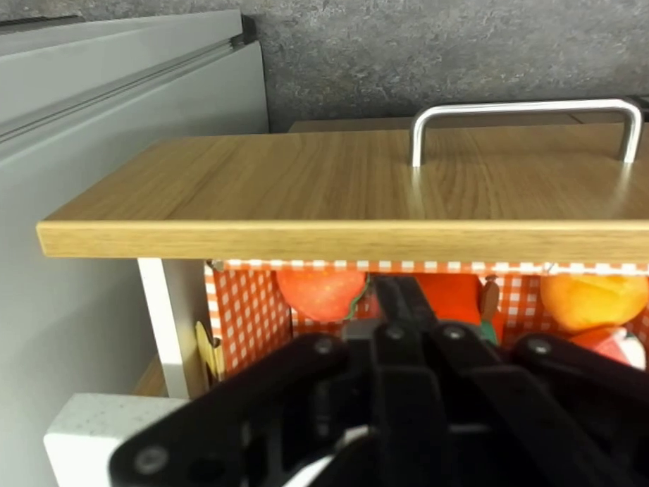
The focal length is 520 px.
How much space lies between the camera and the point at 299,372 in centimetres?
11.0

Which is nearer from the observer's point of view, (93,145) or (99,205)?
(99,205)

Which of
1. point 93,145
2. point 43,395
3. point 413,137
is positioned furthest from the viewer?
point 93,145

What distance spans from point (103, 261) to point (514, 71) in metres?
0.793

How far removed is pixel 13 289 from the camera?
32.7 cm

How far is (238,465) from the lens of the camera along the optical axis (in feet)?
0.286

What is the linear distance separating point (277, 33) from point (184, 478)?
983mm

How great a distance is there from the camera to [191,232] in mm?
223

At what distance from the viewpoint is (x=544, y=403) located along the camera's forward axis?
0.316 feet

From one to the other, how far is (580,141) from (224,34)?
636mm

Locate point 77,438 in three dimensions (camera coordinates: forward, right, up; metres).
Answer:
(0.240, -0.117, -0.093)

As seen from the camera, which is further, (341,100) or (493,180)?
(341,100)

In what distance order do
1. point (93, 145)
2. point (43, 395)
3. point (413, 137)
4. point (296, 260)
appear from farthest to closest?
point (93, 145), point (43, 395), point (413, 137), point (296, 260)

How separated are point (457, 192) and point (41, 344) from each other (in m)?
0.299

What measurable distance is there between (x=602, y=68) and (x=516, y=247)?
2.852 ft

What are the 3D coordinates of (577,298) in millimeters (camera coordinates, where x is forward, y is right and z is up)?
(289, 137, -30)

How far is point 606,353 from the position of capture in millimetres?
275

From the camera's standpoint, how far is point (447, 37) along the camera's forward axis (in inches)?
36.43

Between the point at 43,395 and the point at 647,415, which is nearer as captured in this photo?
the point at 647,415

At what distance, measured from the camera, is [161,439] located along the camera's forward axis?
90 millimetres

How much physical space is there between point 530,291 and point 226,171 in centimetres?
20.0

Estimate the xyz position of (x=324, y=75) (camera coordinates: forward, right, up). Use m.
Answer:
(0.985, -0.001, 0.319)

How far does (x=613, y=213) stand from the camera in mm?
208
